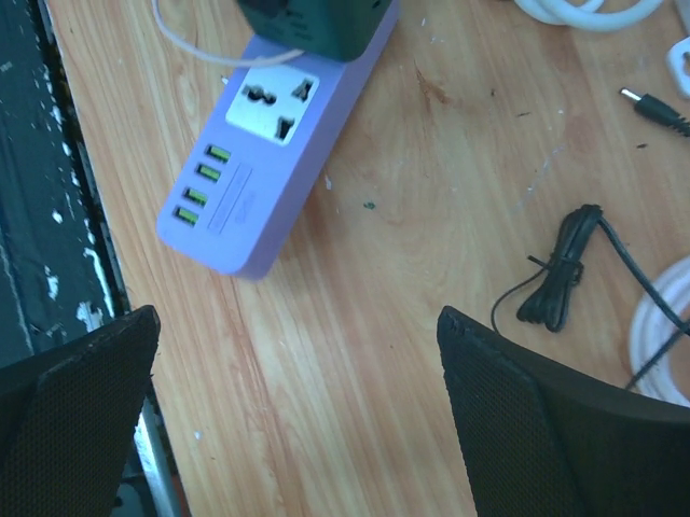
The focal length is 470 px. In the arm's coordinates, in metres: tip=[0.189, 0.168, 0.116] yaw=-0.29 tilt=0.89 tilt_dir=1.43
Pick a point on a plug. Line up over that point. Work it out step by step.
Plug: at (315, 27)
Spot straight below the gripper: (339, 294)
Offset right in the picture ≈ 0.001 m
Offset up in the picture ≈ 0.107 m
Picture right, in the arm's axes = (cos(yaw), sin(yaw)) = (cos(-0.29), sin(-0.29)) = (0.958, -0.286)
Picture up, in the arm's axes = (-sin(yaw), cos(yaw)) = (0.286, 0.958)
Move = offset right · picture right + offset up · picture up = 0.001 · (0.958, -0.286) + 0.107 · (0.286, 0.958) = (0.032, 0.102) m
Target = tip + move = (0.189, 0.168) + (0.032, 0.102) = (0.221, 0.270) m
Distance to move = √(0.032² + 0.102²) = 0.107 m
Lined up before moving (within 0.02 m)? 0.107 ≥ 0.02, so no
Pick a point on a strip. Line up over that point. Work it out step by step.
Strip: at (266, 162)
Spot straight below the gripper: (339, 294)
Offset right in the picture ≈ -0.026 m
Offset up in the picture ≈ 0.061 m
Picture right, in the arm's axes = (cos(yaw), sin(yaw)) = (cos(-0.29), sin(-0.29)) = (0.958, -0.286)
Picture up, in the arm's axes = (-sin(yaw), cos(yaw)) = (0.286, 0.958)
Move = offset right · picture right + offset up · picture up = -0.026 · (0.958, -0.286) + 0.061 · (0.286, 0.958) = (-0.007, 0.066) m
Target = tip + move = (0.189, 0.168) + (-0.007, 0.066) = (0.182, 0.234) m
Distance to move = √((-0.007)² + 0.066²) = 0.066 m
Lined up before moving (within 0.02 m)? 0.066 ≥ 0.02, so no
